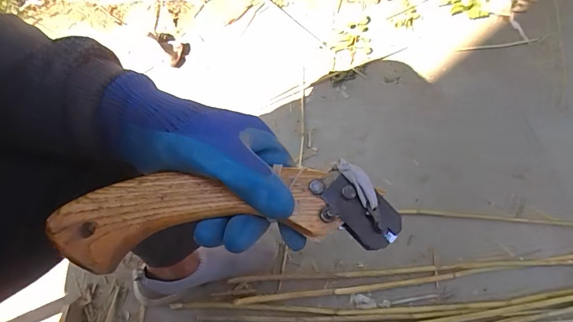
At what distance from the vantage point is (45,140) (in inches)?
12.43

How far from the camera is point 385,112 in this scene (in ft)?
3.09

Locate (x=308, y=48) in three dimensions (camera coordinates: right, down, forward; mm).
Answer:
(58, -291, 1011)

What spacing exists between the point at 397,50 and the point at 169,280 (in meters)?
0.78

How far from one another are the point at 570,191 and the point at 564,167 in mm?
62

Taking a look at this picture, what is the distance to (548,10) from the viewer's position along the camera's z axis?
1.06 metres

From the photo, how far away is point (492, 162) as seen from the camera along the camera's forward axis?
0.88 metres

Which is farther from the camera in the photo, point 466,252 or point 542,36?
point 542,36

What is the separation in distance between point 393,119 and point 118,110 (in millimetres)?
771

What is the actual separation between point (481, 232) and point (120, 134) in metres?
0.73

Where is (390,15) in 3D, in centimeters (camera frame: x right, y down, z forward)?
(28.8, -40.3, 108.1)

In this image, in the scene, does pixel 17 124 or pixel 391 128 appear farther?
pixel 391 128

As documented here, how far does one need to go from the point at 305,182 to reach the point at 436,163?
27.75 inches

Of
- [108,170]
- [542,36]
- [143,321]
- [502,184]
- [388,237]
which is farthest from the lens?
[542,36]

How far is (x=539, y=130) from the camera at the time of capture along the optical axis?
3.022 feet

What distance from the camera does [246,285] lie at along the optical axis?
2.406 ft

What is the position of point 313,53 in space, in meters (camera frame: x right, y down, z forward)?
(0.069, -0.275, 1.001)

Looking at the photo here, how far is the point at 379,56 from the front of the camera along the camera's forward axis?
1.00 m

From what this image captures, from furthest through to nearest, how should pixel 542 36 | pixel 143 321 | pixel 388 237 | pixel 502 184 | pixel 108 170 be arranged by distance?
pixel 542 36 → pixel 502 184 → pixel 143 321 → pixel 108 170 → pixel 388 237

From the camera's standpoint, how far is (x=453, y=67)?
39.49 inches

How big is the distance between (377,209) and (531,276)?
2.167ft

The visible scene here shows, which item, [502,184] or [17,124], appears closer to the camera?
[17,124]

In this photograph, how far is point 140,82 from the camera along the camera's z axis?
0.874ft
